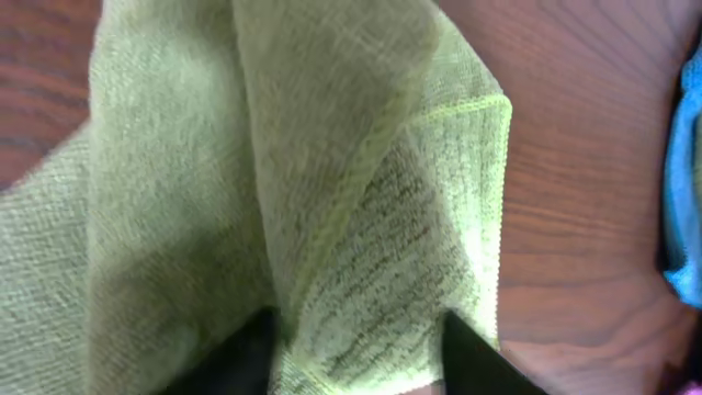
Where does the blue cloth at [681, 204] sit, left or right, with respect to the gripper?
A: right
B: left
A
How far from the camera would you say the blue cloth at [681, 204] is?
A: 13.6 centimeters
B: 25.9 centimeters
B
